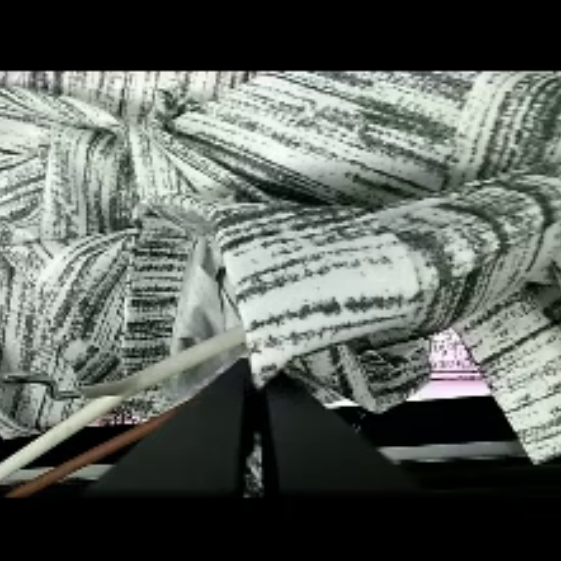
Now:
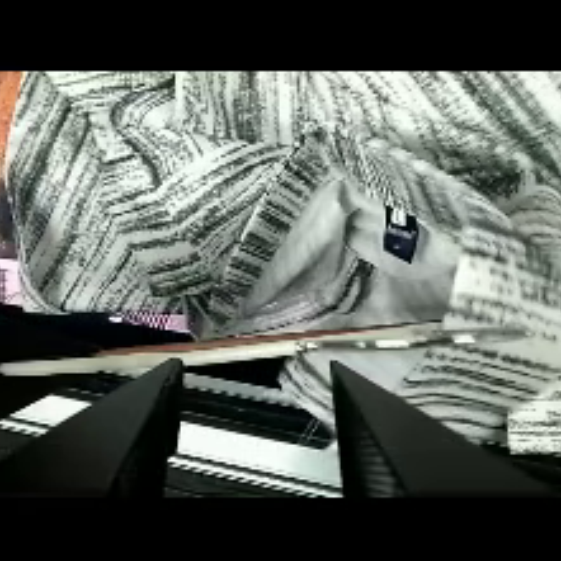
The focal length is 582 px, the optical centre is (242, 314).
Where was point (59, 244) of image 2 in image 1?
[19, 365]
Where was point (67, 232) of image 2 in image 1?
[23, 352]
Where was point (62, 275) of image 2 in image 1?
[29, 394]
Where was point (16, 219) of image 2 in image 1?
out of view
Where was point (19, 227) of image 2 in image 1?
out of view
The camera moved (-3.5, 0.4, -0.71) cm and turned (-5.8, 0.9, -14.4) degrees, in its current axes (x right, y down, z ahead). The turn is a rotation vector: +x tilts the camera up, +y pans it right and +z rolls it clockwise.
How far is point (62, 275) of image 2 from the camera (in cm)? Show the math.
In image 1: (29, 394)
Lens distortion: small
Without the rotation = (29, 394) rotated by (5.8, -0.9, 14.4) degrees = (14, 279)
Shift in x = 14 - 62 = -48 px
Pixels from centre = 14 - 242 = -228 px
Depth = (focal length × move right - pixels from centre × move ahead) / shift = (582 × (-3.5) - (-228) × (-0.71)) / (-48) = (-2037 - 161.88) / (-48) = -2198.88 / (-48) = 45.8 cm
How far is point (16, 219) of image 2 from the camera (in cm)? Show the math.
In image 1: out of view, so can't triangulate
Depth ≈ 46.4 cm
